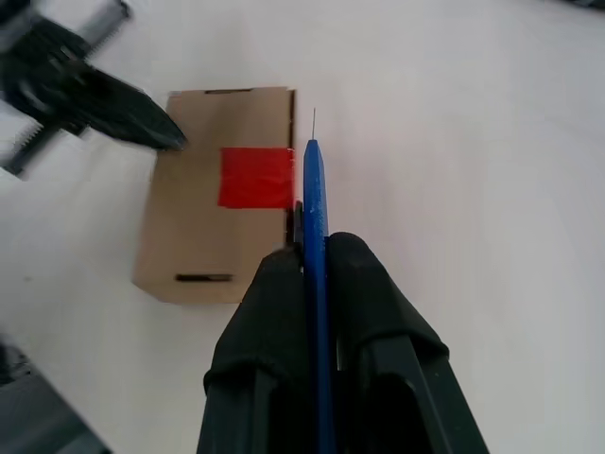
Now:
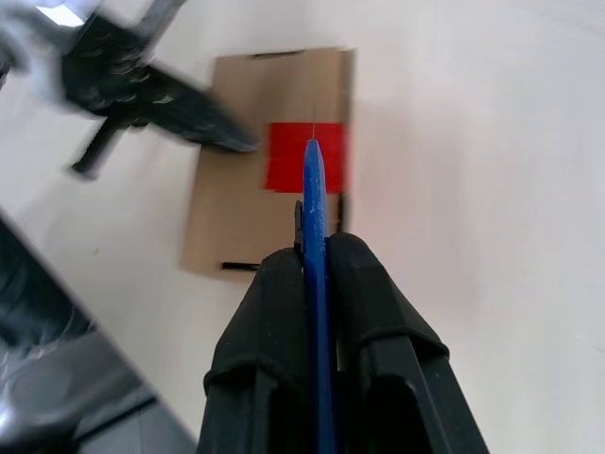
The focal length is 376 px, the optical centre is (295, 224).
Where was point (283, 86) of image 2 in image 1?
[234, 117]
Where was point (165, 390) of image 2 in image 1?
[107, 422]
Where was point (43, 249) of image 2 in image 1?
out of view
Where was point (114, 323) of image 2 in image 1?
[50, 354]
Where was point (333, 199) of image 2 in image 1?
[283, 213]
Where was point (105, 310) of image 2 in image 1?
[39, 341]
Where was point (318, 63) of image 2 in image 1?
[266, 99]
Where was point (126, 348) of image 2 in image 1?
[62, 380]
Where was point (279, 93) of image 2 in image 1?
[231, 122]
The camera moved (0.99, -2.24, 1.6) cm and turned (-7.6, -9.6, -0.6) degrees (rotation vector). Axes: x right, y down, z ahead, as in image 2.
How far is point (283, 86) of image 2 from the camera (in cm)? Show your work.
In image 1: (234, 117)
Lens distortion: small
Without the rotation = (234, 117) rotated by (7.6, 9.6, 0.6) degrees = (298, 62)
Shift in y = 62 - 86 = -24 px
Pixels from centre = 62 - 224 = -162 px
Depth = (focal length * move down - pixels from centre * move ahead) / shift = (376 * (-2.24) - (-162) * 1.6) / (-24) = (-842.24 - (-259.2)) / (-24) = -583.04 / (-24) = 24.3 cm
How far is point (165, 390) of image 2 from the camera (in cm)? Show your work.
In image 1: (107, 422)
Lens distortion: small
Without the rotation = (107, 422) rotated by (7.6, 9.6, 0.6) degrees = (187, 351)
Shift in y = 351 - 390 = -39 px
Pixels from centre = 351 - 224 = 127 px
Depth = (focal length * move down - pixels from centre * move ahead) / shift = (376 * (-2.24) - 127 * 1.6) / (-39) = (-842.24 - 203.2) / (-39) = -1045.44 / (-39) = 26.8 cm
